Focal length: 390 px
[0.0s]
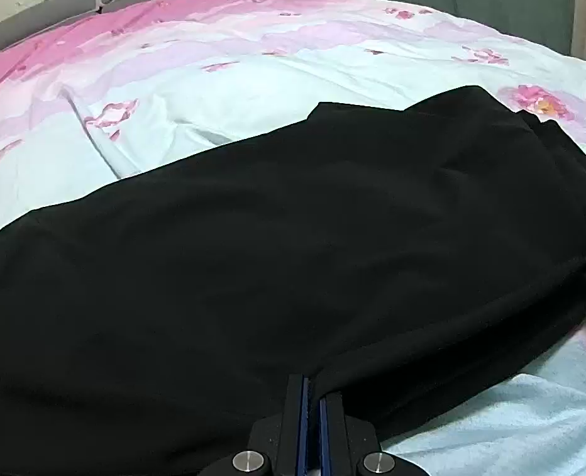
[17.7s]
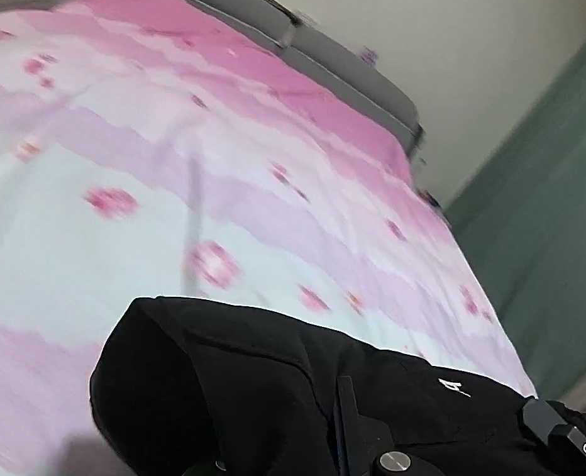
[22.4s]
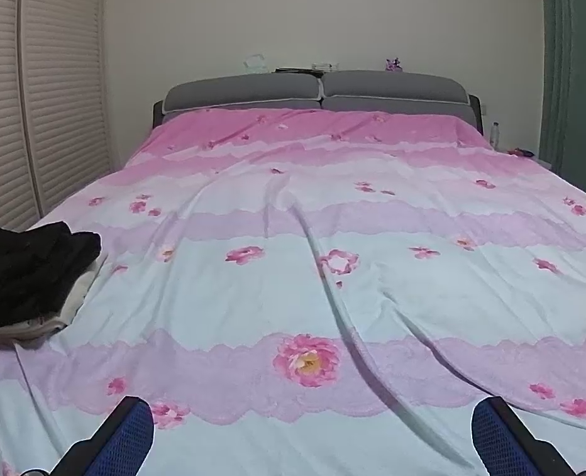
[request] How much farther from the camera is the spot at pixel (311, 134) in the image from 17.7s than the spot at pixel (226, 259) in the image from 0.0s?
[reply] 102.7 centimetres
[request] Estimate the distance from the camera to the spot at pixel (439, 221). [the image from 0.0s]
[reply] 18.8 centimetres
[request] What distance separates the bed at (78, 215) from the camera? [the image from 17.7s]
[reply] 40.2 centimetres
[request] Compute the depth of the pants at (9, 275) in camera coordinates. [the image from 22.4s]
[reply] 46.8 centimetres
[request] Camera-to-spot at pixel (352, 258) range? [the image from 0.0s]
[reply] 17.4 centimetres
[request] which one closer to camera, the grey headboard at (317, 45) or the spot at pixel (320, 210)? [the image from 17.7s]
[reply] the spot at pixel (320, 210)
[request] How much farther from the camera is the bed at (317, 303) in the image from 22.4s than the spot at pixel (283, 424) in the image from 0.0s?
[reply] 44.5 centimetres
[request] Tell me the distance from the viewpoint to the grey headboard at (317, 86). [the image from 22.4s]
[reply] 213.2 centimetres
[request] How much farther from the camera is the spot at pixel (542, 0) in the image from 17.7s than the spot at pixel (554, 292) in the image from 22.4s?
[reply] 132.1 centimetres
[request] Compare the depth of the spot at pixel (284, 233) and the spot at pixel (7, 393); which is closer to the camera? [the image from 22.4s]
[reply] the spot at pixel (7, 393)
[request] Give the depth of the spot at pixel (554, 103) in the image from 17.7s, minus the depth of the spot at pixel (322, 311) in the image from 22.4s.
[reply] 150.0 centimetres
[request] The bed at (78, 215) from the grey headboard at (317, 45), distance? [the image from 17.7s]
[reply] 186.4 centimetres
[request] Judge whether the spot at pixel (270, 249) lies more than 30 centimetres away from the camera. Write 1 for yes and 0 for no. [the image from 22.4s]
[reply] 1
